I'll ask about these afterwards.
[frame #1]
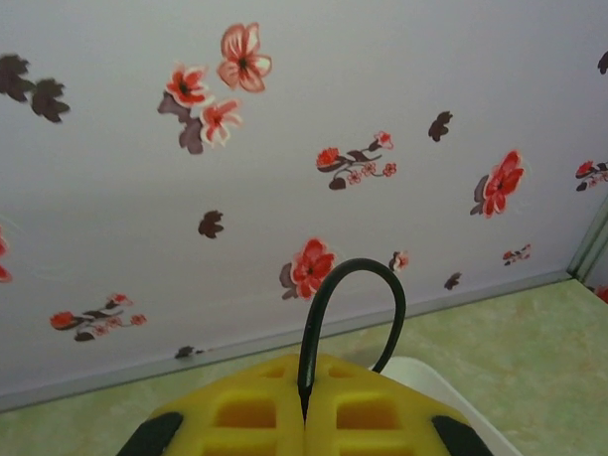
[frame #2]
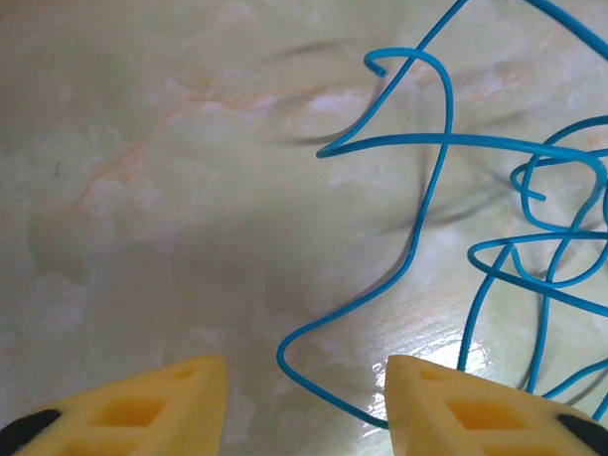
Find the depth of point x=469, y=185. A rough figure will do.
121mm
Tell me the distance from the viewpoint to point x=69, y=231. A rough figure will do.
98mm
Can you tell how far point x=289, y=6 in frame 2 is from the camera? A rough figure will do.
112mm
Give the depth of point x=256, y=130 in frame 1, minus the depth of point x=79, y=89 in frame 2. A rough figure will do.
352mm
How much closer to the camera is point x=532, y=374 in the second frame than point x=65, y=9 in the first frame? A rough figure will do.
215mm
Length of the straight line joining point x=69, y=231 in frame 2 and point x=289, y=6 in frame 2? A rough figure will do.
87mm
